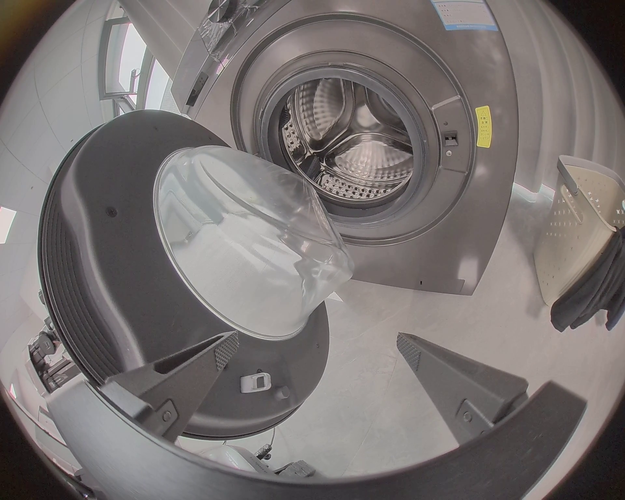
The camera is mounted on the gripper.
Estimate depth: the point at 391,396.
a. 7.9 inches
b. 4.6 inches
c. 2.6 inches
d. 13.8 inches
d
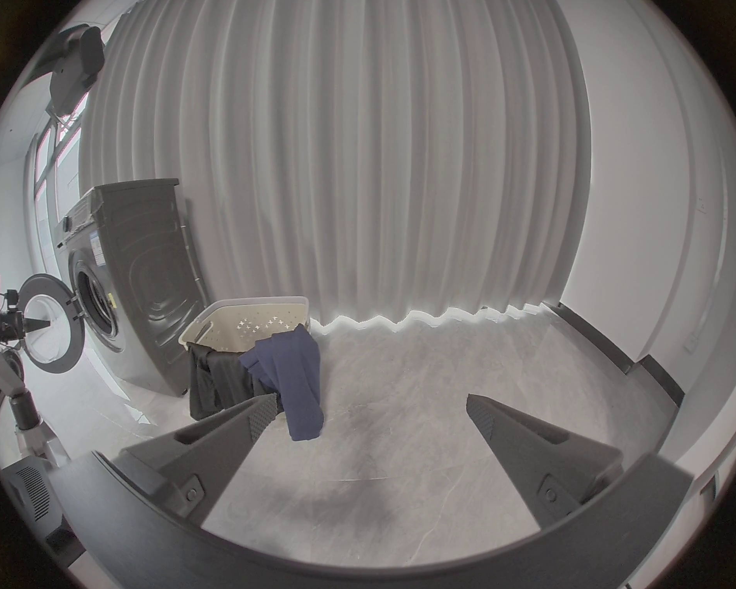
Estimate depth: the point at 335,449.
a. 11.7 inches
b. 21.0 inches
b
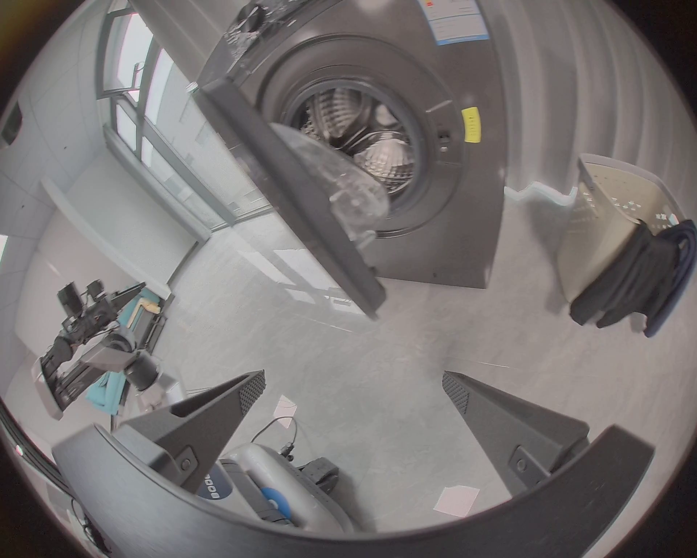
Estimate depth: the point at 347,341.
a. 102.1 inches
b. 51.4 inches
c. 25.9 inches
c
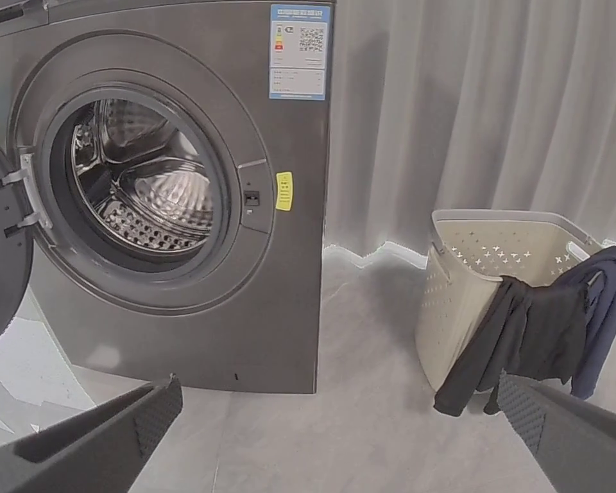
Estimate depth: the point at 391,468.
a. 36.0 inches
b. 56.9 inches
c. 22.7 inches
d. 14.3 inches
c
